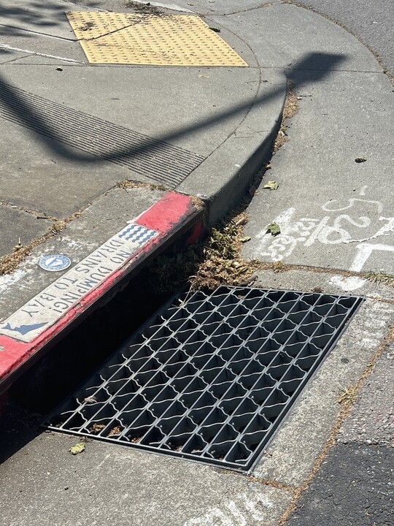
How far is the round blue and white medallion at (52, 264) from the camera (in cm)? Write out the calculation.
Endpoints: (38, 264), (71, 262)
Actual size ≈ 17.6 cm
Size in the image = √((71 − 38)² + (264 − 262)²) = 33 px
Focal length ≈ 700 px
Distance = focal length × actual size ÷ size in the image = 700 × 17.6 ÷ 33 = 373.3 cm
